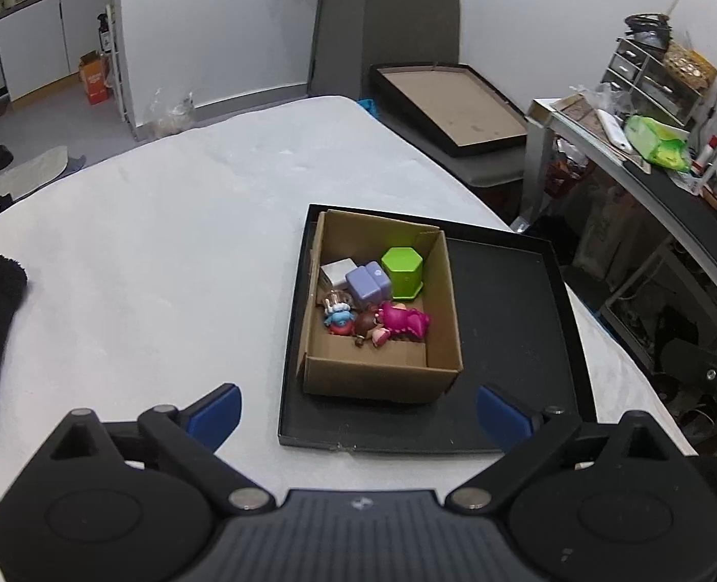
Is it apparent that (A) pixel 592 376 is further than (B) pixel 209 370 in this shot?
Yes

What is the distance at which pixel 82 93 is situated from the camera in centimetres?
159.5

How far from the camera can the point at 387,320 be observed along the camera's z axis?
1.425ft

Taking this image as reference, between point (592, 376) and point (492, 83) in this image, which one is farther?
point (492, 83)

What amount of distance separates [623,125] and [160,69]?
157.0 cm

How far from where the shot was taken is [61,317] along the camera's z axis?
1.288ft

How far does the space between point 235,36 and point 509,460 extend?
1.740m

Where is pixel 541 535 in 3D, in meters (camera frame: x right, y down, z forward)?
(0.029, 0.039, 0.046)

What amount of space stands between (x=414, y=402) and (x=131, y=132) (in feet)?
5.514

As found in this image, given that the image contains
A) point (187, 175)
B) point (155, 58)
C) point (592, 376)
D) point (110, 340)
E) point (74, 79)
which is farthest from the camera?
point (74, 79)

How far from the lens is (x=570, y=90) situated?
789 mm

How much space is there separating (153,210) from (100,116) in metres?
1.556

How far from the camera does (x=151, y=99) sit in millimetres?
1208

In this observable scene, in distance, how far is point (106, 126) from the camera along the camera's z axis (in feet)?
4.590

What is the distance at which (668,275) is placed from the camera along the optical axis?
0.739m

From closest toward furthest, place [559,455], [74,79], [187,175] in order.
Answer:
[559,455], [187,175], [74,79]

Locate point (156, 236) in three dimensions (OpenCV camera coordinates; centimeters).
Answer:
(-29.7, -8.1, 49.8)

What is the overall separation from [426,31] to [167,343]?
1.021 metres

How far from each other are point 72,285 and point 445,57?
111.4 cm

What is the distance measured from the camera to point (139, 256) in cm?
47.2

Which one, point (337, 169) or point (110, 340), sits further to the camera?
point (337, 169)

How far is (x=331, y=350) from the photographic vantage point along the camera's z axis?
1.387 feet

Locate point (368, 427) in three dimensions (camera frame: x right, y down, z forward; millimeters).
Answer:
(11, 145, 386)
